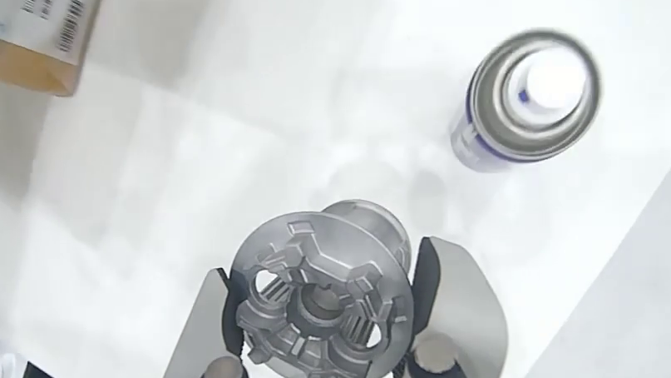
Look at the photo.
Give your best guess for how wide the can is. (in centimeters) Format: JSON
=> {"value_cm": 4.2}
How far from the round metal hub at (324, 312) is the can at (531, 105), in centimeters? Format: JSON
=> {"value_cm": 9.1}
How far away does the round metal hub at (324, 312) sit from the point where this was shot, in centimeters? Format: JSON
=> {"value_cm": 11.8}
